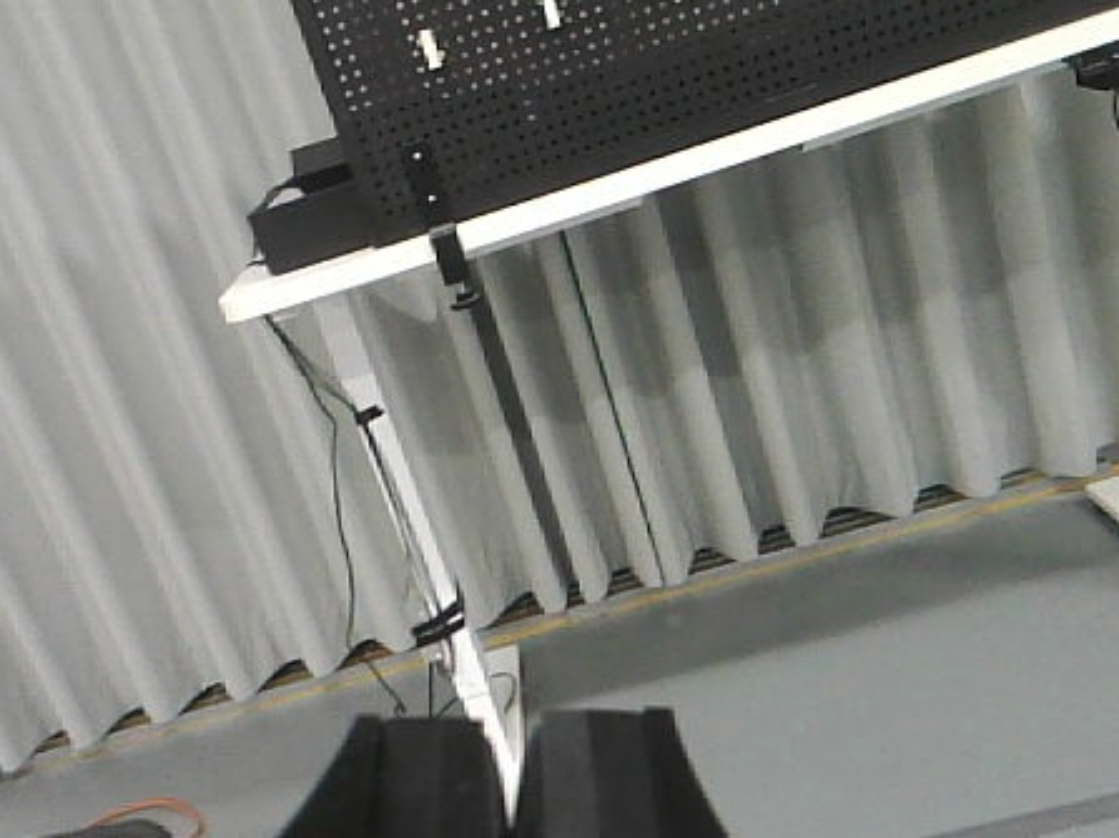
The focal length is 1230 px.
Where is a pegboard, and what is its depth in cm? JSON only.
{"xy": [548, 61], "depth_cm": 125.5}
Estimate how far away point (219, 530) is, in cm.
220.8
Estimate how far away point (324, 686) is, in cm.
224.1
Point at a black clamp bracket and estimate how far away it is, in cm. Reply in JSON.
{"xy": [430, 196], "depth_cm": 130.0}
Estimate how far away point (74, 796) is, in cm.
217.7
